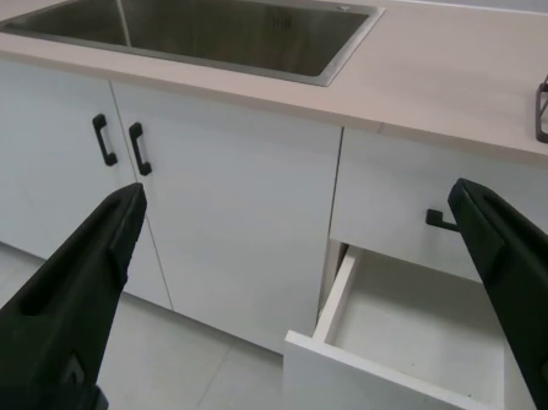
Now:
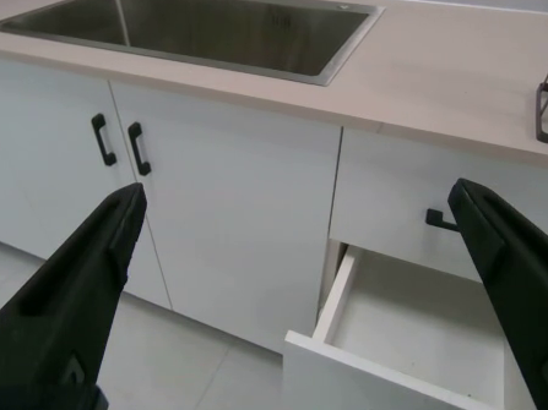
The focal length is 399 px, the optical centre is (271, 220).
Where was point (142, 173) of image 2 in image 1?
[143, 173]
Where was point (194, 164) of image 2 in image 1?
[194, 164]
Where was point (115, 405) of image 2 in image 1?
[115, 405]
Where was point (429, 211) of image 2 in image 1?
[429, 211]
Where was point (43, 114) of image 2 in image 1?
[44, 114]
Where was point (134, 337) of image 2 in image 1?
[134, 337]
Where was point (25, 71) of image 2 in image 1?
[26, 72]
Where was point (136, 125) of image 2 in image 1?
[137, 125]
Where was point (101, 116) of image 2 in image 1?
[102, 117]
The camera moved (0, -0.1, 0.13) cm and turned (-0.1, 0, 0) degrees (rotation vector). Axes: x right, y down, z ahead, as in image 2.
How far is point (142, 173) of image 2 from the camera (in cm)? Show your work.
Match in image 1: (143, 173)
Lens distortion: small
With the camera's turn undone = (143, 173) rotated by (0.1, 0, 0) degrees = (143, 172)
Shift in x = 143 - 142 = 1 px, too small to triangulate
Depth by eye: about 68.6 cm
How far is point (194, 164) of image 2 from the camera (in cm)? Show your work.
Match in image 1: (194, 164)
Lens distortion: small
With the camera's turn undone = (194, 164) rotated by (0.1, 0, 0) degrees = (194, 163)
Shift in y = 163 - 164 = -1 px, too small to triangulate
Depth by eye: about 65.1 cm
